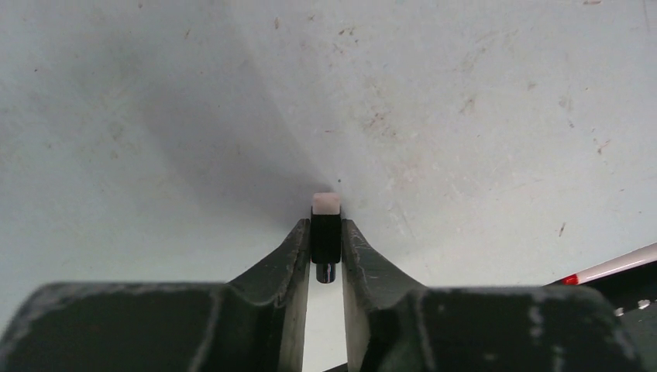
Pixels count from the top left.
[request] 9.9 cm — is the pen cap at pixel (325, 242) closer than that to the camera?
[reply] No.
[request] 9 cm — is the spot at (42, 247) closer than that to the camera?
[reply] No.
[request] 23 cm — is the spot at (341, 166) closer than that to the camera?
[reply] Yes.
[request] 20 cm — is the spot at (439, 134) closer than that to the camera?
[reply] Yes.
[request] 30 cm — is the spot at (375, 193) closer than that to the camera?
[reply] Yes.
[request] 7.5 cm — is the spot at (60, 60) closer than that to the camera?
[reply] No.
